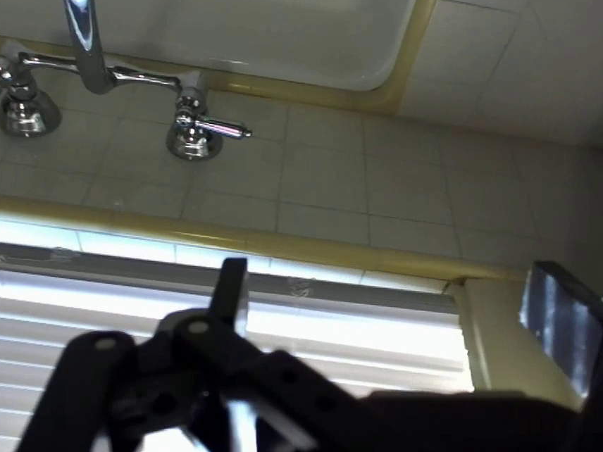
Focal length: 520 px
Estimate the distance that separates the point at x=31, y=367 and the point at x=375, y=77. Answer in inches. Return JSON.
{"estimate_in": 22.2}

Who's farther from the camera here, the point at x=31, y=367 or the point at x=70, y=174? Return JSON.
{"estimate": "point at x=70, y=174"}

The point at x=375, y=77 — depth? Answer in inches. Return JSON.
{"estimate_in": 29.0}

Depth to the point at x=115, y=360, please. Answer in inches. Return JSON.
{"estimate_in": 4.0}

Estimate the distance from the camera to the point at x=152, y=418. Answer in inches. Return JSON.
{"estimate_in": 4.4}

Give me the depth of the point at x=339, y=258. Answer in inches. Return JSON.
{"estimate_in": 23.1}

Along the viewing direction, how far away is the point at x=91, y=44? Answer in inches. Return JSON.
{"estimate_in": 19.1}

